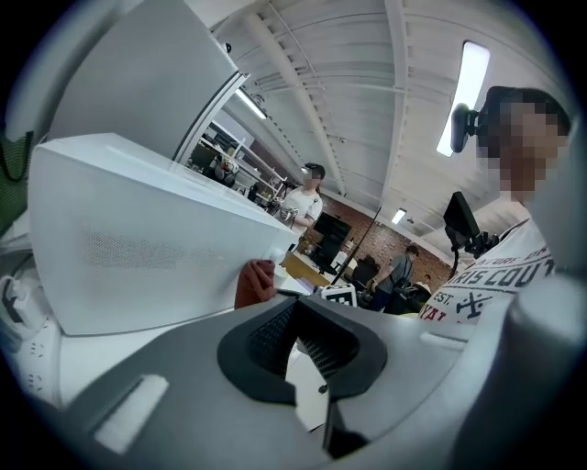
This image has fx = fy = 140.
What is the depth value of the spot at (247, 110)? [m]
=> 2.83 meters
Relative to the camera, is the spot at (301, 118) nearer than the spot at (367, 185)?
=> Yes
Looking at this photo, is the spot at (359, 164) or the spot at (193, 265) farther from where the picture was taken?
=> The spot at (359, 164)
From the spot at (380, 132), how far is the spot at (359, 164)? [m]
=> 1.21 meters
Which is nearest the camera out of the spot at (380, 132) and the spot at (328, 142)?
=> The spot at (380, 132)
